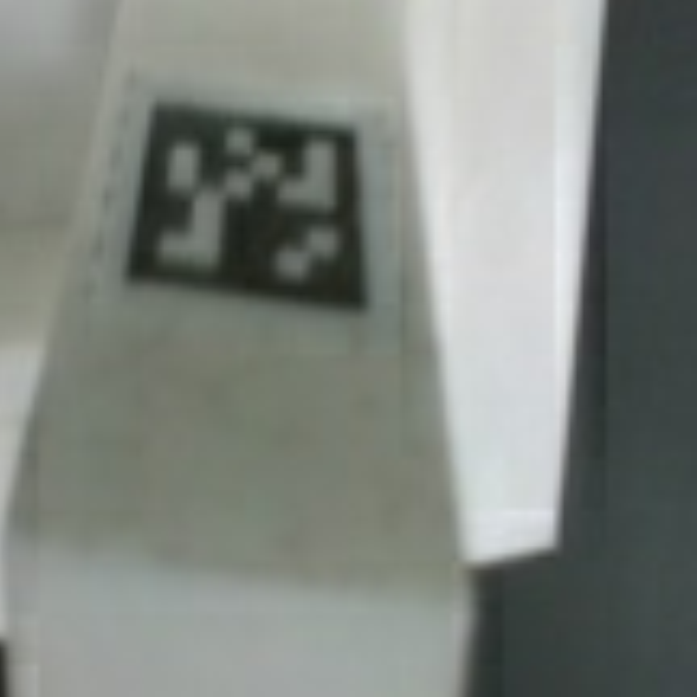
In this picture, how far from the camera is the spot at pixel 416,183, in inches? 4 inches
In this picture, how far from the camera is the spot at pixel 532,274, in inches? 6 inches
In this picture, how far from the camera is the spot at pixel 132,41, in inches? 4 inches
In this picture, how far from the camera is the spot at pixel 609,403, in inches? 8 inches
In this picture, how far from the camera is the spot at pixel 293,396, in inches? 3 inches
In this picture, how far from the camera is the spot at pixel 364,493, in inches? 3 inches
